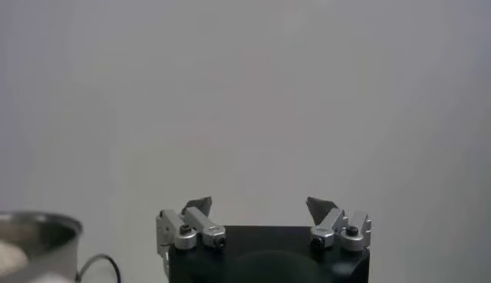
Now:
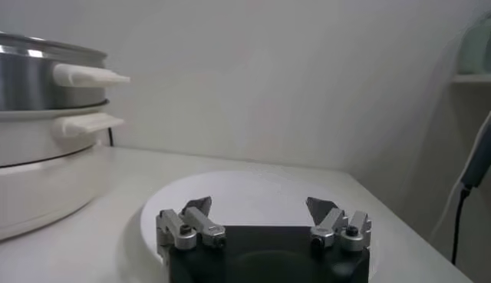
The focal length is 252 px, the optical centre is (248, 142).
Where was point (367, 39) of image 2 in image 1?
[442, 151]
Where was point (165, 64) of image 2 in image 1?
[182, 197]
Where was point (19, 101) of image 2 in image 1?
out of view
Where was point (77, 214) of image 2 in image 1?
out of view
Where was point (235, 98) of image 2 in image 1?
hidden
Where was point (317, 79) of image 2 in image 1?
[378, 209]
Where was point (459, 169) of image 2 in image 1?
out of view
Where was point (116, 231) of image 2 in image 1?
out of view
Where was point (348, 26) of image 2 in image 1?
[410, 137]
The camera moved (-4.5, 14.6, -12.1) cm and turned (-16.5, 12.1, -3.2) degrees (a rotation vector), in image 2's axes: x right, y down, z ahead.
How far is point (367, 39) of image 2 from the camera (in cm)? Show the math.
In image 1: (442, 151)
Lens distortion: small
Corrected for the turn = (442, 151) rotated by (16.5, -12.1, 3.2) degrees = (373, 89)
Shift in y = 89 - 39 = 50 px
Pixels from centre = 89 - 142 = -53 px
Depth = (focal length · move down - pixels from centre · move ahead) / shift = (252 · 14.6 - (-53) · (-12.1)) / 50 = (3679.2 - 641.3) / 50 = 3037.9 / 50 = 60.8 cm
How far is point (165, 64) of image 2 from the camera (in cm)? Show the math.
In image 1: (182, 197)
Lens distortion: small
Corrected for the turn = (182, 197) rotated by (16.5, -12.1, 3.2) degrees = (121, 119)
Shift in y = 119 - 64 = 55 px
Pixels from centre = 119 - 142 = -23 px
Depth = (focal length · move down - pixels from centre · move ahead) / shift = (252 · 14.6 - (-23) · (-12.1)) / 55 = (3679.2 - 278.3) / 55 = 3400.9 / 55 = 61.8 cm
